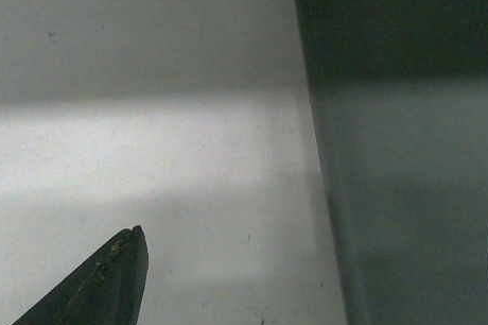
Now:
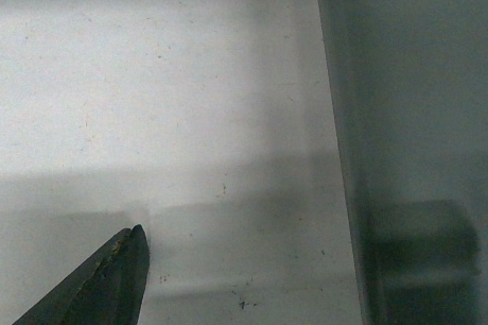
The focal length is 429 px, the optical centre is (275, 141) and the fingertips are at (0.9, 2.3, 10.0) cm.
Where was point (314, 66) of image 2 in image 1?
[311, 150]
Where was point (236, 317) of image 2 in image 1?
out of view
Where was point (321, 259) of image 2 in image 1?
[321, 289]
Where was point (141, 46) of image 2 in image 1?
[190, 137]
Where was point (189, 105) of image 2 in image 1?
[223, 180]
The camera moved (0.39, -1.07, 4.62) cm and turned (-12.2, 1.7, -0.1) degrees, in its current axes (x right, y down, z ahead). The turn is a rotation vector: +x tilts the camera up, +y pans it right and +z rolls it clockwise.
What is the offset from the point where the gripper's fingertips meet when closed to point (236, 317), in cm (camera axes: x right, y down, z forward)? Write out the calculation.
Same point in image 1: out of view, so can't triangulate
Estimated depth ≈ 10.4 cm
Right of the camera = (x - centre x) × depth / focal length = (236 - 275) × 10.4 / 429 = -0.9 cm
Down from the camera = (y - centre y) × depth / focal length = (317 - 141) × 10.4 / 429 = 4.3 cm
From the fingertips = (right, down, depth) - fingertips = (-0.9, 4.3, 10.4) - (0.9, 2.3, 10.0) = (-1.8, 2.0, 0.4) cm
Between the fingers? no
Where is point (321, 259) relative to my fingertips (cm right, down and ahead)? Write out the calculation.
Same point in image 1: (321, 289)
Lens distortion: small
Corrected for the turn = (321, 289) rotated by (12.2, -1.7, 0.1) degrees = (306, 192)
Parallax in y = 192 - 259 = -67 px
Pixels from centre = 192 - 141 = 51 px
Depth = (focal length × move down - pixels from centre × move ahead) / parallax = (429 × (-1.07) - 51 × 4.62) / (-67) = (-459.03 - 235.62) / (-67) = -694.65 / (-67) = 10.4 cm
Right of the camera = (x - centre x) × depth / focal length = (321 - 275) × 10.4 / 429 = 1.1 cm
Down from the camera = (y - centre y) × depth / focal length = (259 - 141) × 10.4 / 429 = 2.9 cm
From the fingertips = (right, down, depth) - fingertips = (1.1, 2.9, 10.4) - (0.9, 2.3, 10.0) = (0.2, 0.6, 0.4) cm
Between the fingers? yes
